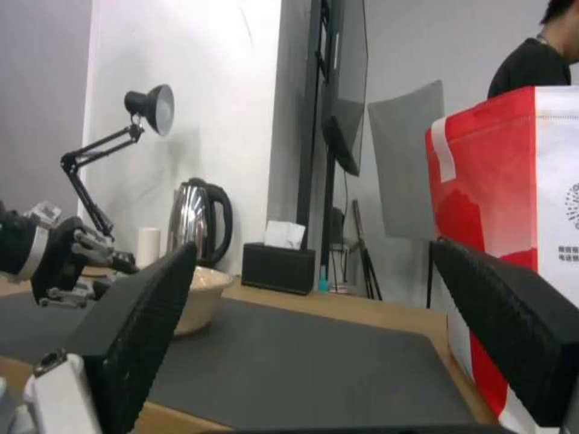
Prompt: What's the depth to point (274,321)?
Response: Estimated at 56.8 centimeters.

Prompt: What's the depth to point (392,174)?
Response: Estimated at 177.4 centimeters.

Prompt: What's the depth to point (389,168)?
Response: Estimated at 178.2 centimeters.

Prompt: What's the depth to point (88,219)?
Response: Estimated at 117.3 centimeters.

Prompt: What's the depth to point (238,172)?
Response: Estimated at 99.1 centimeters.

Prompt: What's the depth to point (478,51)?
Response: Estimated at 268.5 centimeters.

